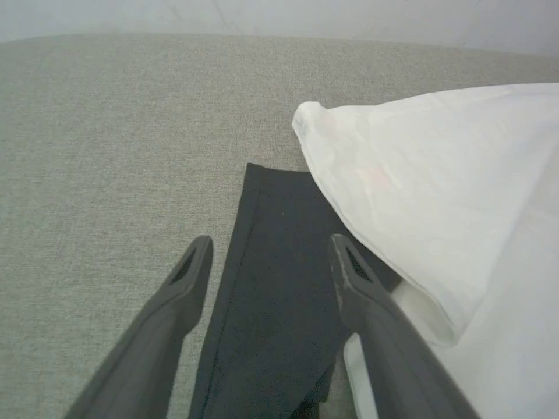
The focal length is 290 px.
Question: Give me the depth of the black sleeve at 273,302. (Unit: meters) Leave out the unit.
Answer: 0.158

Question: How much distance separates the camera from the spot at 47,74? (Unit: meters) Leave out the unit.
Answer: 0.269

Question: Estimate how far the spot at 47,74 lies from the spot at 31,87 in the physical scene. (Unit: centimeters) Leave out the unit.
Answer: 2.1

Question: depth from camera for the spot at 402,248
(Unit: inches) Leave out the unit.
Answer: 6.6

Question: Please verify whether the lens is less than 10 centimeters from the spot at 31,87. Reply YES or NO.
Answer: NO

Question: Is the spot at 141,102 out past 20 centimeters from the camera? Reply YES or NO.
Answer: YES

